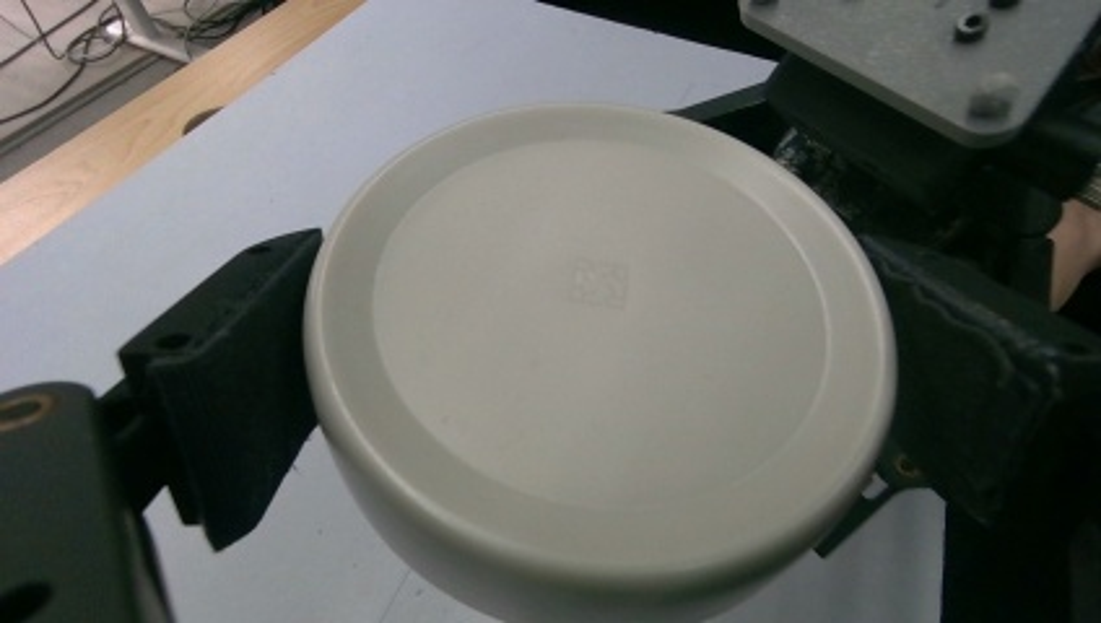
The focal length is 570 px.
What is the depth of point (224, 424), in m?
0.068
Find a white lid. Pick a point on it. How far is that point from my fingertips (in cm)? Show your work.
Where the fingertips would meet: pixel (575, 287), depth ≈ 10.8 cm
White lid: pixel (601, 343), depth ≈ 7.6 cm
Forward = object depth - fingertip depth = 7.6 - 10.8 = -3.2 cm
Right of the fingertips ≈ 0.2 cm
Down from the fingertips ≈ 0.9 cm
Total distance = √(forward² + right² + down²) = √((-3.2)² + 0.2² + 0.9²) = 3.3 cm
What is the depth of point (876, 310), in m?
0.079
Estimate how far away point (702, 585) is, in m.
0.060
